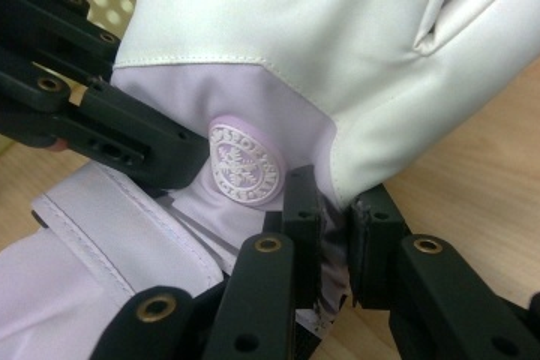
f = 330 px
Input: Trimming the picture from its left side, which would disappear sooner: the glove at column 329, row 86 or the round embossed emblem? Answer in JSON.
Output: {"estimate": "the round embossed emblem"}
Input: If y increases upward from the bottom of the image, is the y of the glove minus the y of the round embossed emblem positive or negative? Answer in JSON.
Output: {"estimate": "positive"}
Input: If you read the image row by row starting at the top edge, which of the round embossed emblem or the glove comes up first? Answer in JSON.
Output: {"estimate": "the glove"}
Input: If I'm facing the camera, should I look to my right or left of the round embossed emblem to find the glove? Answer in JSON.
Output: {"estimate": "left"}
